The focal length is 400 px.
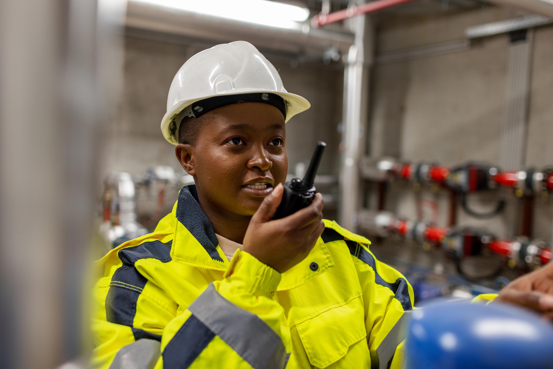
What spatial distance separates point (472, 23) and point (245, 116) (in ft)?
10.7

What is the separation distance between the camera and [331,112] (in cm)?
363

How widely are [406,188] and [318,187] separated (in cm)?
96

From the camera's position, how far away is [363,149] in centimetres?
368

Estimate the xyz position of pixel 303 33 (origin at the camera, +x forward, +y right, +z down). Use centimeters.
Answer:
(275, 18, -104)

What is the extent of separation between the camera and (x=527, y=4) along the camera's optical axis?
2.07 m

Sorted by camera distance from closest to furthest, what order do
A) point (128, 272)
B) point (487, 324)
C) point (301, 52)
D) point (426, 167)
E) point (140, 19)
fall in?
point (487, 324) < point (128, 272) < point (140, 19) < point (301, 52) < point (426, 167)

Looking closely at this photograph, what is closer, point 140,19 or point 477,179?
point 140,19

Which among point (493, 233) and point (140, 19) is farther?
point (493, 233)

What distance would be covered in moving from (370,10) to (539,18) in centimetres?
118

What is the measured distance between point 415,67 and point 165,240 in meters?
3.52

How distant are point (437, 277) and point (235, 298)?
2.75 metres

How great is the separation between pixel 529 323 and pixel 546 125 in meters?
3.23

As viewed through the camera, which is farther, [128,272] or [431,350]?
[128,272]

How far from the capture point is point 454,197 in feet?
11.2

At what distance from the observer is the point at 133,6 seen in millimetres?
2246

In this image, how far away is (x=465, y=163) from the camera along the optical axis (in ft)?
11.3

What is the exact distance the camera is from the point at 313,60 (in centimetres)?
314

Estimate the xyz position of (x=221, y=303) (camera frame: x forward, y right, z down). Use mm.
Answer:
(620, -86, 185)

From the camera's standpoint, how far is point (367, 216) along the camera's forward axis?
3.68 metres

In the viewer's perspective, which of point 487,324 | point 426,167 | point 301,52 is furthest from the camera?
point 426,167

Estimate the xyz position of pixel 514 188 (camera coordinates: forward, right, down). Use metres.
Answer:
(2.86, 1.71, 0.03)

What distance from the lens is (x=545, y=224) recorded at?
114 inches
